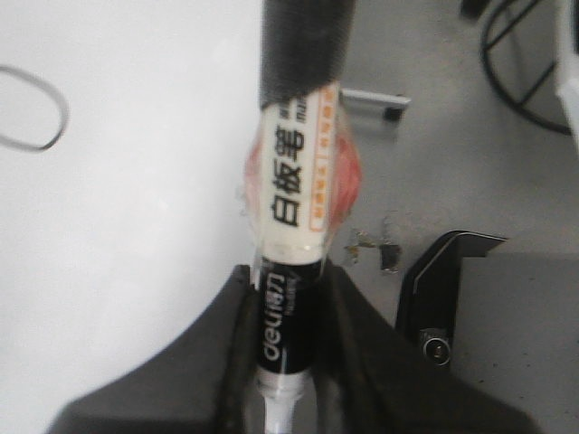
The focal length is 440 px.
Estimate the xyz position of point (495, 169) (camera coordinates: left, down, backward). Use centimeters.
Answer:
(-53.4, -7.1, -116.3)

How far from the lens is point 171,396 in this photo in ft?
0.210

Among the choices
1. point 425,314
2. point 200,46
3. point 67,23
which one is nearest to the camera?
point 67,23

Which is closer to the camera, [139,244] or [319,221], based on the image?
[319,221]

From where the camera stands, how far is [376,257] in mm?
1098

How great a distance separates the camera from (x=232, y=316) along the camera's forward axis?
93 mm

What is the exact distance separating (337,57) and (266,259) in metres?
0.050

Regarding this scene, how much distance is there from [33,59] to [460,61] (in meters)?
1.216

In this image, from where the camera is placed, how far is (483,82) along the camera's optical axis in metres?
1.242

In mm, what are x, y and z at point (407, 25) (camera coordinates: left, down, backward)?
(-347, -506, -1321)

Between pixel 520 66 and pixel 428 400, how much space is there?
1.396m

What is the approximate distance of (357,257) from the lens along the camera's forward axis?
1.105 metres

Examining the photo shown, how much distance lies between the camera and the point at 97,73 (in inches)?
12.23

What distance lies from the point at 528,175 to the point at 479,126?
0.179m

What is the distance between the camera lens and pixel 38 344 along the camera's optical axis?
28.6 cm

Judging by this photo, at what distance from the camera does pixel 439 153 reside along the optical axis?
3.891ft

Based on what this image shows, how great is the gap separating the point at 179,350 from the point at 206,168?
312mm

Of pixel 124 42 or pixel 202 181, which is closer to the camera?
pixel 124 42

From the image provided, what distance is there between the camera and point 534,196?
1.132m

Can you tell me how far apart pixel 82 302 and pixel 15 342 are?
0.045 m

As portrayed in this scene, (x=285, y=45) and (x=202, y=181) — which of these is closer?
(x=285, y=45)

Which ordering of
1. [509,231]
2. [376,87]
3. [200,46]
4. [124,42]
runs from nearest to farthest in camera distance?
[124,42] → [200,46] → [509,231] → [376,87]

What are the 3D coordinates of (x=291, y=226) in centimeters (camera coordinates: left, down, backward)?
(0.0, 0.7, -10.4)
